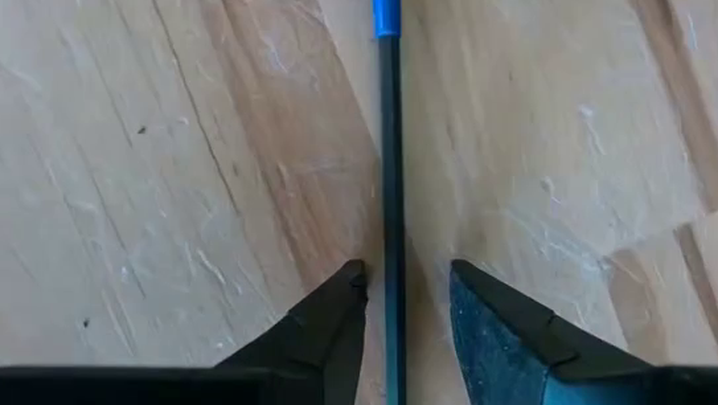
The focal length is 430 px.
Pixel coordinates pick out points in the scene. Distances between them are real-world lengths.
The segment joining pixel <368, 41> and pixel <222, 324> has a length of 8.1 centimetres.
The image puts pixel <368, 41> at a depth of 10.9 centimetres.
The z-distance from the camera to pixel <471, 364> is 8.9 centimetres.
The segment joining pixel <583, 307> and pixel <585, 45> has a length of 6.9 centimetres.
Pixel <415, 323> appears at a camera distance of 11.1 centimetres.
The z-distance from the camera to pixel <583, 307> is 11.2 centimetres.
